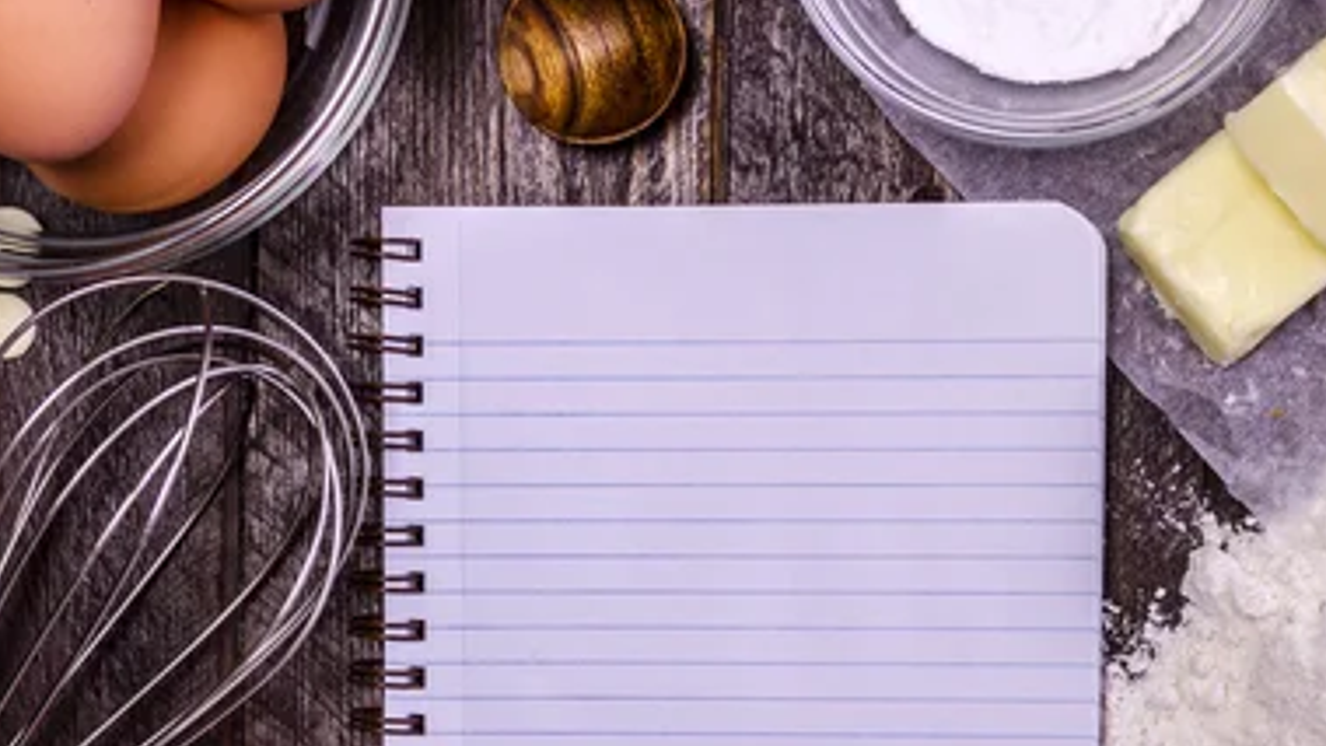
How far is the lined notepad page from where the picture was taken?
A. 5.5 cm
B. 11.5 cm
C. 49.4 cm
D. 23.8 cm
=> C
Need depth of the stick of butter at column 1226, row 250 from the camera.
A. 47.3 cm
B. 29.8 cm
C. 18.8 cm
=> A
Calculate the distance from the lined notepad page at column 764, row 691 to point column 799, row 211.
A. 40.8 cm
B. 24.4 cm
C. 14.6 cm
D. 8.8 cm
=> D
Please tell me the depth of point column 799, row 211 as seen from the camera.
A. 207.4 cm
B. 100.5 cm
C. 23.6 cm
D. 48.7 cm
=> D
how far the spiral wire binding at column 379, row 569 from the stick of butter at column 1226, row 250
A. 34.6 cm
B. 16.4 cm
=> B
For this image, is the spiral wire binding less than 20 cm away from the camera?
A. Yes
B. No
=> B
